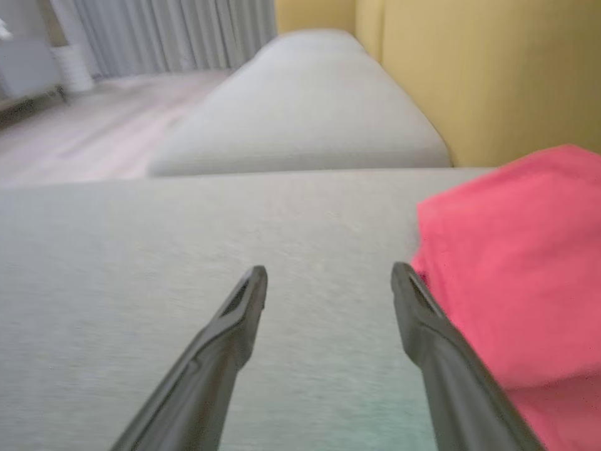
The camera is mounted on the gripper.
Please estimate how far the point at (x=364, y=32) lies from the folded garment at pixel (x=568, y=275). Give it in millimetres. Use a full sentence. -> The distance of the point at (x=364, y=32) from the folded garment at pixel (x=568, y=275) is about 1941 millimetres.
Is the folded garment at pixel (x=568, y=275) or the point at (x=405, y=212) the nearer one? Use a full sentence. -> Of the two, the folded garment at pixel (x=568, y=275) and the point at (x=405, y=212), the one nearest the camera is the folded garment at pixel (x=568, y=275).
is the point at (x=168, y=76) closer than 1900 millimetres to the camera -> no
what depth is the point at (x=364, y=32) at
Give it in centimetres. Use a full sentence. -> The range from the camera to the point at (x=364, y=32) is 174.3 centimetres.
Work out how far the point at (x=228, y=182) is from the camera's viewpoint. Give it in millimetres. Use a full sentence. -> The point at (x=228, y=182) sits 357 millimetres from the camera.
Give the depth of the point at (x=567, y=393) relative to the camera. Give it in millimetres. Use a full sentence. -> Seen from the camera, the point at (x=567, y=393) lies at a depth of 119 millimetres.
